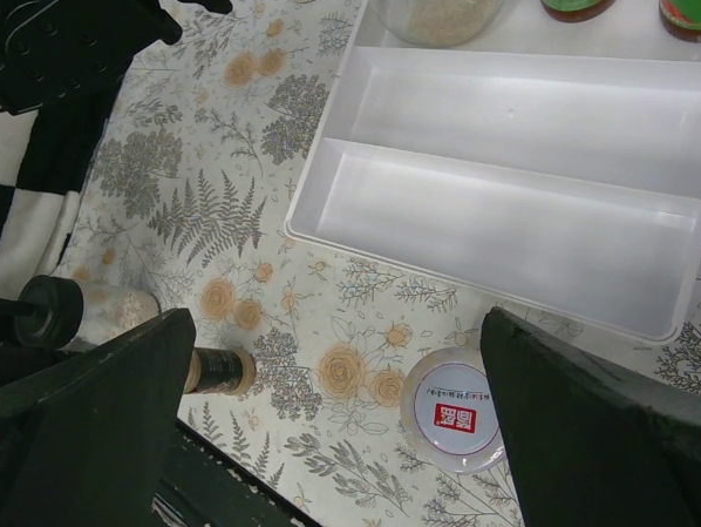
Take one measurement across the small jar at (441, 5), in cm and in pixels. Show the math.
True size ≈ 9.2 cm
Opposite edges: (372, 5), (498, 5)
Size in the image = 498 − 372 = 126 px
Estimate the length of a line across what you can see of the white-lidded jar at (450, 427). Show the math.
True size ≈ 5.9 cm
Opposite edges: (431, 353), (463, 472)
Size in the image = √((463 − 431)² + (472 − 353)²) = 123 px
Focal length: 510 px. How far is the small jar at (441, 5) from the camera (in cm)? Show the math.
Distance from the camera = focal length × true size / size in the image = 510 × 9.2 / 126 = 37.2 cm
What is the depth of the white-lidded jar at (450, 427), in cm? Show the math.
Distance from the camera = focal length × true size / size in the image = 510 × 5.9 / 123 = 24.5 cm
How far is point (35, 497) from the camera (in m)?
0.073
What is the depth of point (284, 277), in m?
0.439
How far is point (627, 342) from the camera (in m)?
0.304
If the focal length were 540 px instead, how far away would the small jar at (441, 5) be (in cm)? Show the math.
Distance from the camera = focal length × true size / size in the image = 540 × 9.2 / 126 = 39.4 cm
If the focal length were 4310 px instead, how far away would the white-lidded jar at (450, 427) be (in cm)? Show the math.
Distance from the camera = focal length × true size / size in the image = 4310 × 5.9 / 123 = 206.7 cm
